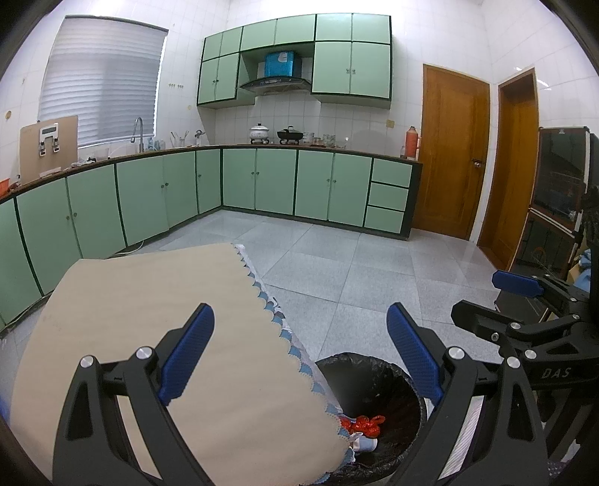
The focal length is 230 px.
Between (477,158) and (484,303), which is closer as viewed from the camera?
(484,303)

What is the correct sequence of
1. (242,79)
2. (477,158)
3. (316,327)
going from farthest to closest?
(242,79)
(477,158)
(316,327)

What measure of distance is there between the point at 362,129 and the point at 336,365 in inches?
98.31

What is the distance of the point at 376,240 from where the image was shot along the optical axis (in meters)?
2.091

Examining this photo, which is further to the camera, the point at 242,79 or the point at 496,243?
the point at 242,79

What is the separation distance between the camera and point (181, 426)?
7.01 inches

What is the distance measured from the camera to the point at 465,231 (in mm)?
2321

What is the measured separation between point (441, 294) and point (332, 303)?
77.4 cm

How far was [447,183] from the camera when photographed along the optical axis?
221.9 cm

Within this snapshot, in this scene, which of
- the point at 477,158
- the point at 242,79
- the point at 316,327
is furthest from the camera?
the point at 242,79

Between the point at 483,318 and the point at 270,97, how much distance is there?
311.0 centimetres

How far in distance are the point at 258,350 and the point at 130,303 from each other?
287 millimetres

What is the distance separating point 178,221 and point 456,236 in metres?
3.150

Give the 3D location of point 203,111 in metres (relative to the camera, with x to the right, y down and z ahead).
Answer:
(-1.300, -1.785, 2.554)

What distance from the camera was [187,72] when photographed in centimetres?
204.0

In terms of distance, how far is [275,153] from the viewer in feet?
7.305

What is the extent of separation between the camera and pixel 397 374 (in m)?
0.477

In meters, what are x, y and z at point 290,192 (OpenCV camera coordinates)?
(-0.093, -0.515, 2.337)

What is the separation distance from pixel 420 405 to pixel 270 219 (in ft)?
7.337

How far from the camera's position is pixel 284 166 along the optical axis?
2.246 m

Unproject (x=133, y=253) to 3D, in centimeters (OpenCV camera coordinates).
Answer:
(-135.7, 8.0, 153.7)

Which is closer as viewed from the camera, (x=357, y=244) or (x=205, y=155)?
(x=357, y=244)

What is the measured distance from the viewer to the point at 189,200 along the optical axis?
6.963 ft
